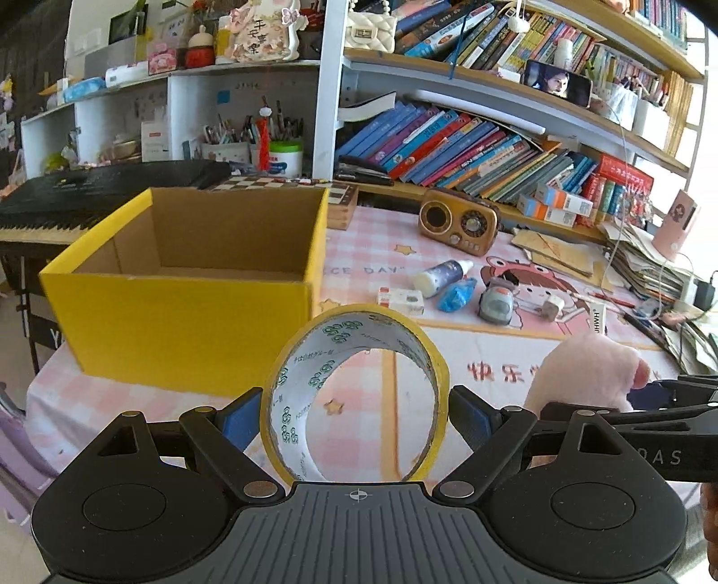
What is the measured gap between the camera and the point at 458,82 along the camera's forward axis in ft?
1.885

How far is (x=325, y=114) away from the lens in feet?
1.876

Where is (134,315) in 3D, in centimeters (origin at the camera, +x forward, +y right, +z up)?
(20.5, -16.4, -0.4)

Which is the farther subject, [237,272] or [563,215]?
[563,215]

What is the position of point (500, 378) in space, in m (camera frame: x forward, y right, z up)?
(0.317, 0.143, -0.069)

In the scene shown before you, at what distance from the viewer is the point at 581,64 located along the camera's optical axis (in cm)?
47.9

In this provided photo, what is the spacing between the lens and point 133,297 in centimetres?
19.5

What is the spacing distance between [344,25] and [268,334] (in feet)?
1.967

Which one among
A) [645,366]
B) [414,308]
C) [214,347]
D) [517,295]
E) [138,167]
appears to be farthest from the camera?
[138,167]

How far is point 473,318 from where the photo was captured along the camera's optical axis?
395 millimetres

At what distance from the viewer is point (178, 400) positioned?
0.249 meters

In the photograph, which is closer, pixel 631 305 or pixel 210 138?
pixel 631 305

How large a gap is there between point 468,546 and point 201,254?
44.0 cm

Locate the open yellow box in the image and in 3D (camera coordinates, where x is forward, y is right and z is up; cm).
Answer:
(189, 288), at (19.4, -10.9, 1.4)

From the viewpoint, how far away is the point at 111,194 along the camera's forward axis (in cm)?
53.9

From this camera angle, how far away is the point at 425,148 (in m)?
0.671

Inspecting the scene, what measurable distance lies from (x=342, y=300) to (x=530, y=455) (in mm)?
324

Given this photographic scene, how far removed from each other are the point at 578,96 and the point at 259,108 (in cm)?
82.2
